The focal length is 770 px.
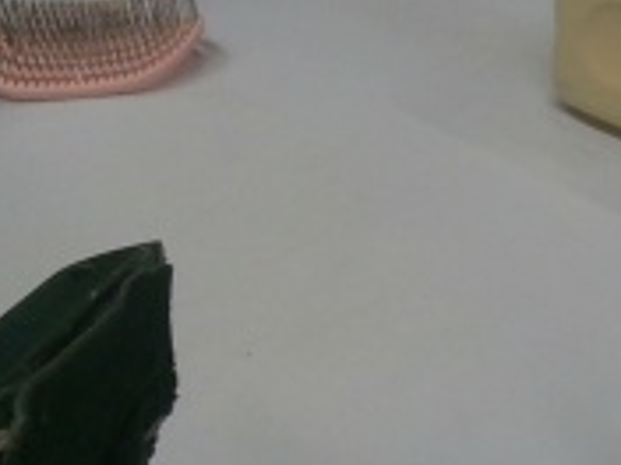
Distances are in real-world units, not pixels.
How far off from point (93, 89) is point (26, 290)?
0.498ft

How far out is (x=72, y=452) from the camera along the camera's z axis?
0.076 meters

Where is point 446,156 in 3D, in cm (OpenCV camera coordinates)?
(5.7, -3.1, 31.5)

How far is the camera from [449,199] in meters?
0.289

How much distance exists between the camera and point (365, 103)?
1.188 ft

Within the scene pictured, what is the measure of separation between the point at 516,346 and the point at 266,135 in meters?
0.167

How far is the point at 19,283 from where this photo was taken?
280 mm

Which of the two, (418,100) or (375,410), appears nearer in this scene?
(375,410)

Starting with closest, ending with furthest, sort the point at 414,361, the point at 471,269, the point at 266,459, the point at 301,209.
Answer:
the point at 266,459 → the point at 414,361 → the point at 471,269 → the point at 301,209

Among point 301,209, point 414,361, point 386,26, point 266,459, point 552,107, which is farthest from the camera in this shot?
point 386,26

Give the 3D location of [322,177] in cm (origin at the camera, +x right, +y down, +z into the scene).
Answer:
(0.6, -2.2, 31.2)

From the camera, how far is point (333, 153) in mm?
329

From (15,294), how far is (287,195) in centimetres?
10.2

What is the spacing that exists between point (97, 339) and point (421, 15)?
0.401 meters

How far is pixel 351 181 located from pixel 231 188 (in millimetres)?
48

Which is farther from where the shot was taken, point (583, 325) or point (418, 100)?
point (418, 100)

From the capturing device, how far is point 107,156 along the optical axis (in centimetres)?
34.7

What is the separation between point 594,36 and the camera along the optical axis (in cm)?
29.6

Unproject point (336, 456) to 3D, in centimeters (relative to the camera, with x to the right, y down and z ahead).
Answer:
(0.8, 5.9, 20.1)

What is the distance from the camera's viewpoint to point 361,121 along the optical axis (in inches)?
13.67

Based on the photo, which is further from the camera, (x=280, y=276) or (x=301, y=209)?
(x=301, y=209)

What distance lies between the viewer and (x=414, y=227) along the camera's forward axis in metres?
0.278

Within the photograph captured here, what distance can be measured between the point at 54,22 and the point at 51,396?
0.397 meters
